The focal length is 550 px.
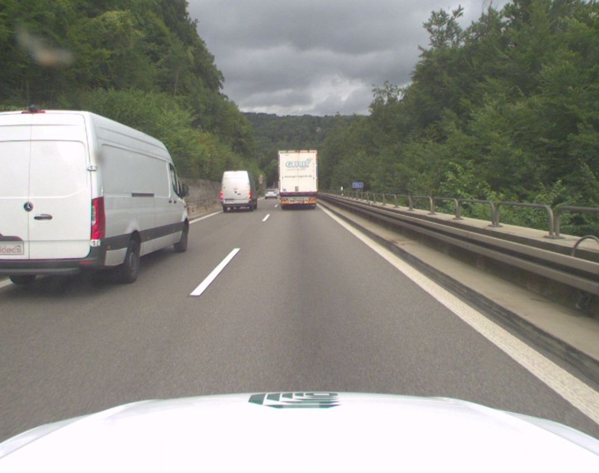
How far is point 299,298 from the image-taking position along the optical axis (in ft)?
24.8

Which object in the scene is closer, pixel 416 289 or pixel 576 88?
pixel 416 289

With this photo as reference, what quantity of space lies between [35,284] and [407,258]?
7.40m

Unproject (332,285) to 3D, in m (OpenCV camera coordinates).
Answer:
(0.50, 0.72, 8.46)

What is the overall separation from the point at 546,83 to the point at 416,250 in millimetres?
17176

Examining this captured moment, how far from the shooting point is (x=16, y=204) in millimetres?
6176

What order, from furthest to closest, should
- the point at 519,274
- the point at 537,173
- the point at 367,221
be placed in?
the point at 537,173 → the point at 367,221 → the point at 519,274

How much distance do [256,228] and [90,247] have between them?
1309 cm

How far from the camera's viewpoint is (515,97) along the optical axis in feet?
105

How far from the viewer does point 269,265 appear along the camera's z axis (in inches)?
419

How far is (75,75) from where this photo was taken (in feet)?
109

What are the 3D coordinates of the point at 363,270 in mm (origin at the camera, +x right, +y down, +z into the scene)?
(1144, 587, 10011)

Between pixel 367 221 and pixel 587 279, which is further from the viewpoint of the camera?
pixel 367 221

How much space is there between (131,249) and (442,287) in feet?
16.1

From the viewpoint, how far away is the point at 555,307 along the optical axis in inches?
241

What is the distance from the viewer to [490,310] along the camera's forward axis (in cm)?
662

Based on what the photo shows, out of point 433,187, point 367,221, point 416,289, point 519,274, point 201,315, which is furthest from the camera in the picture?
point 433,187

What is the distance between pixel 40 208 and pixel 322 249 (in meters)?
7.89

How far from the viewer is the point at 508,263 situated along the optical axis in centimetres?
795

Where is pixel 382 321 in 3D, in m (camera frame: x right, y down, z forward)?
(0.93, 0.93, 6.32)

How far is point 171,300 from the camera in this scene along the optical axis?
24.4 ft

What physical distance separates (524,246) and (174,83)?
6686 cm

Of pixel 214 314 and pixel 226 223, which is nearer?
pixel 214 314
